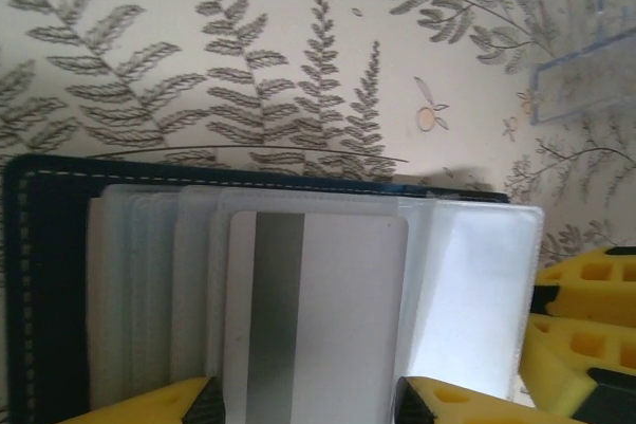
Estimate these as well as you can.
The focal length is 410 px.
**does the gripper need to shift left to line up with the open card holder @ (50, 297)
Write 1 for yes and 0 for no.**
1

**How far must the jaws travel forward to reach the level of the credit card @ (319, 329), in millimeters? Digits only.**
12

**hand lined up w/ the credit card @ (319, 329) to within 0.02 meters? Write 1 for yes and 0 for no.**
1

